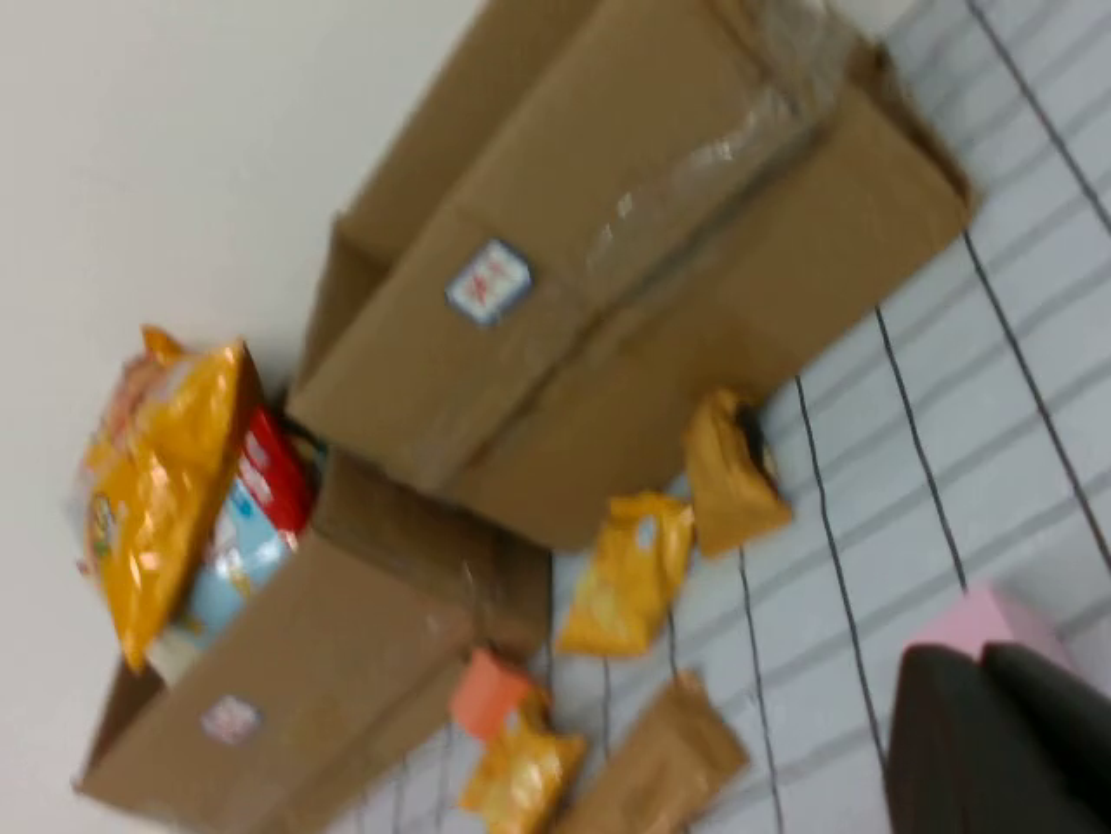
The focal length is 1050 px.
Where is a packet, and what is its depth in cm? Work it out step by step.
Position in the image: (631, 582)
Opposite edges: (601, 656), (664, 498)
Size in the image = √((664 - 601)² + (656 - 498)²) = 170 px
Physical size ≈ 8.4 cm
Distance from the camera = focal length × physical size / size in the image = 1050 × 8.4 / 170 = 51.9 cm
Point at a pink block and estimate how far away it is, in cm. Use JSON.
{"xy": [985, 617], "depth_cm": 32.8}
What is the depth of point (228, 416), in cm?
55.6
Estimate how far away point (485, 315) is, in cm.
47.3
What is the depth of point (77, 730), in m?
0.940
